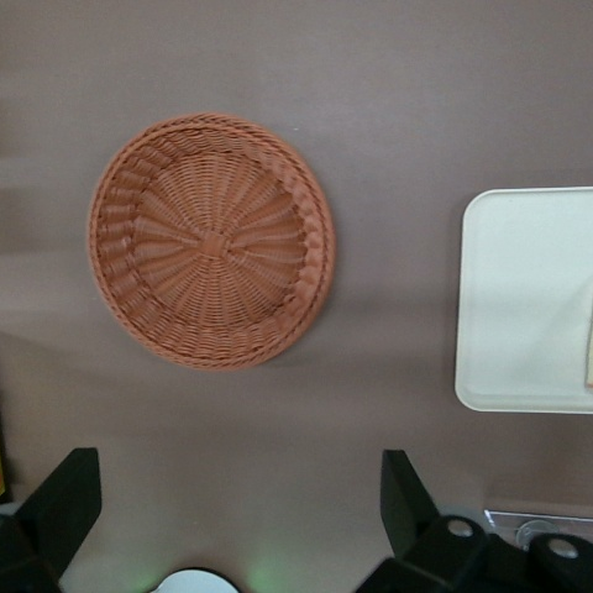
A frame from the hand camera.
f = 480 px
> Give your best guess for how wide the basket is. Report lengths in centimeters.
28.8 centimeters
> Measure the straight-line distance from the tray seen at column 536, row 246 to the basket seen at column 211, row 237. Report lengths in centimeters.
37.7 centimeters
